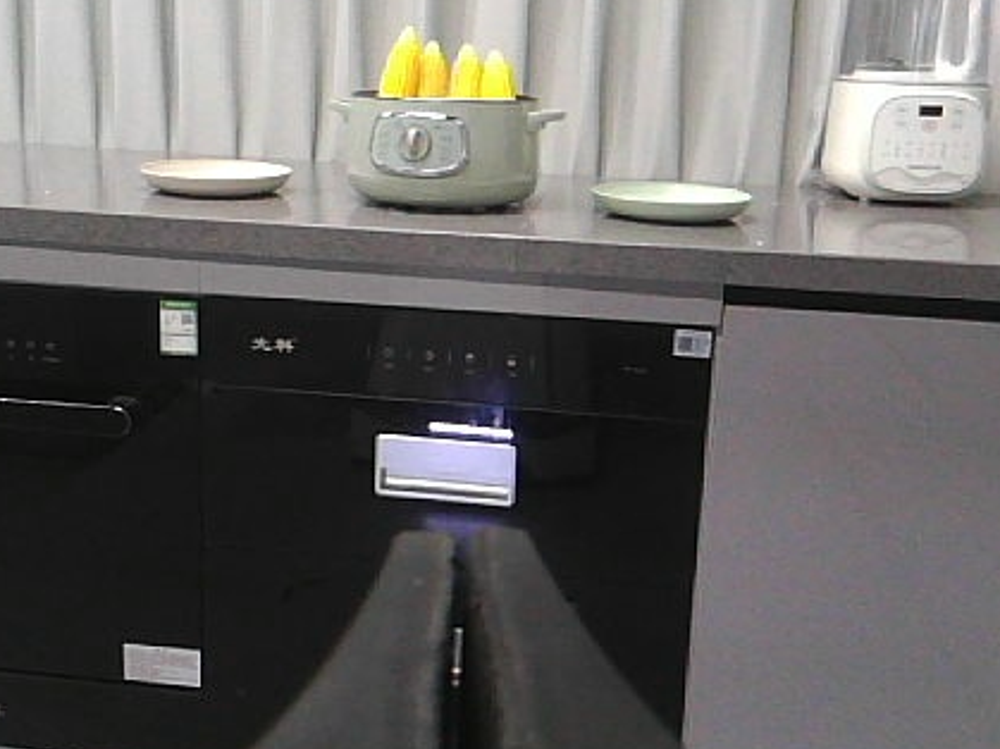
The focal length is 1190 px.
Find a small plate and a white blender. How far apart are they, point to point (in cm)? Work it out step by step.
Small plate: at (192, 175), depth ≈ 150.9 cm
White blender: at (908, 108), depth ≈ 160.6 cm
Offset in the image plane ≈ 94.6 cm
Depth offset = 160.6 - 150.9 = 9.7 cm
Distance = √(offset in the image plane² + depth offset²) = √(94.6² + 9.7²) = 95.1 cm
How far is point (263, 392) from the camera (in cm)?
138.7
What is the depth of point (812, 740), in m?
1.41
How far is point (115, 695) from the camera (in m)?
1.52
